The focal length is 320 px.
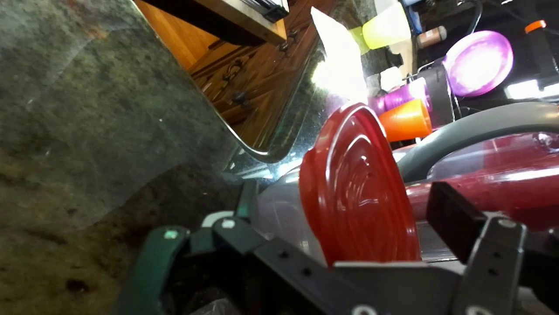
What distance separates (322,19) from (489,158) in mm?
328

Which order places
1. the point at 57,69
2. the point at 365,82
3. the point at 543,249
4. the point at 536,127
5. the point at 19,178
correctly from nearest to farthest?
the point at 543,249 → the point at 19,178 → the point at 57,69 → the point at 536,127 → the point at 365,82

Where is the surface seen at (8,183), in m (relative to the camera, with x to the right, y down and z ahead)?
(-0.114, 0.011, 0.133)

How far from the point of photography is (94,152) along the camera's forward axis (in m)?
0.17

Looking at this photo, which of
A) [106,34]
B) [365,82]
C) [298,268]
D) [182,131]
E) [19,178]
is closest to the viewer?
[298,268]

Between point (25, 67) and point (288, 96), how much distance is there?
0.29 m

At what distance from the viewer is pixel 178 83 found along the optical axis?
0.23 m

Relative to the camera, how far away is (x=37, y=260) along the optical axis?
13.5 cm

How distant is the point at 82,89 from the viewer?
169 millimetres

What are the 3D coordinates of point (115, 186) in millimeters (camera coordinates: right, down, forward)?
(-89, 15, 171)

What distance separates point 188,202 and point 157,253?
0.11m

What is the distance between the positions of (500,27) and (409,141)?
473 mm

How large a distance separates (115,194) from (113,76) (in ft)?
0.23

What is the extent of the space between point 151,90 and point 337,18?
47.7cm

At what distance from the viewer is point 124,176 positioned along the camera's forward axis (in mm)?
176

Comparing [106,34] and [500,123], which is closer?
[106,34]

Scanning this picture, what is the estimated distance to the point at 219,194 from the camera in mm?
232

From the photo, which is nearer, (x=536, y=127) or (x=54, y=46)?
(x=54, y=46)

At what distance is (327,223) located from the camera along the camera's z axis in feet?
0.53

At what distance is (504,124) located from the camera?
30.5cm

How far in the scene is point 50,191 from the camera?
145 mm

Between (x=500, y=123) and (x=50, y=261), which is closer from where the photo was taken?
(x=50, y=261)

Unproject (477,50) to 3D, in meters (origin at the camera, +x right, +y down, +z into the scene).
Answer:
(0.520, -0.287, 0.852)
